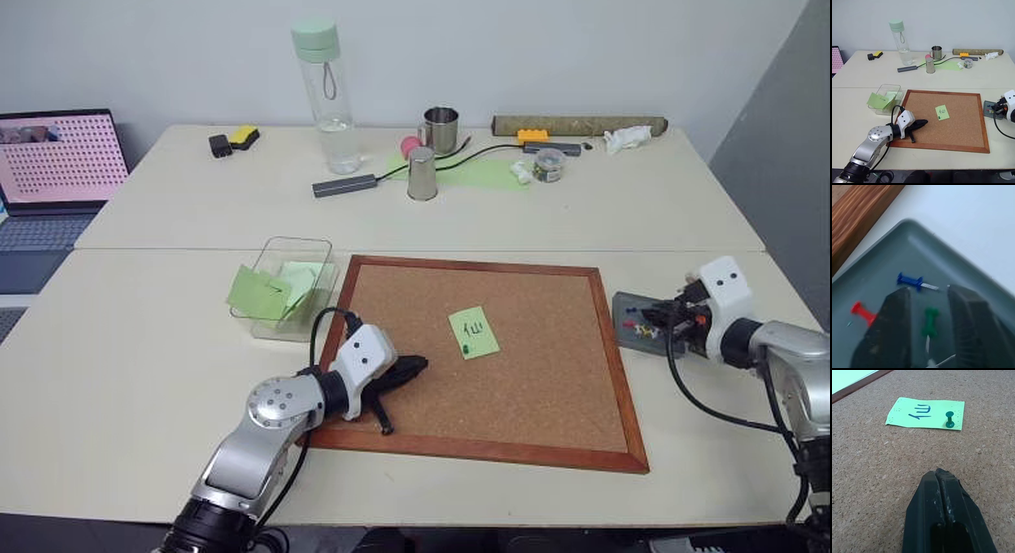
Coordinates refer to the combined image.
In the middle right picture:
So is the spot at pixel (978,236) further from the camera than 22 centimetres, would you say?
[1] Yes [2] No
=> [2] No
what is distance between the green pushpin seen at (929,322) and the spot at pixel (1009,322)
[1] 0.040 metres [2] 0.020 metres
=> [1] 0.040 metres
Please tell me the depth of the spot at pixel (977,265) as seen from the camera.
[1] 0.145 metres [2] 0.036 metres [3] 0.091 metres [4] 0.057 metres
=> [1] 0.145 metres
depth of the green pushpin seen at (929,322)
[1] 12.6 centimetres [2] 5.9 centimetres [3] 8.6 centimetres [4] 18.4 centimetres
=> [1] 12.6 centimetres
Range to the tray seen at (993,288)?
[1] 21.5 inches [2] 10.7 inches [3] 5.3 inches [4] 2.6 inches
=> [3] 5.3 inches
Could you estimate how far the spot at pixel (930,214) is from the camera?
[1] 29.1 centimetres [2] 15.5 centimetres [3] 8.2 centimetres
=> [2] 15.5 centimetres
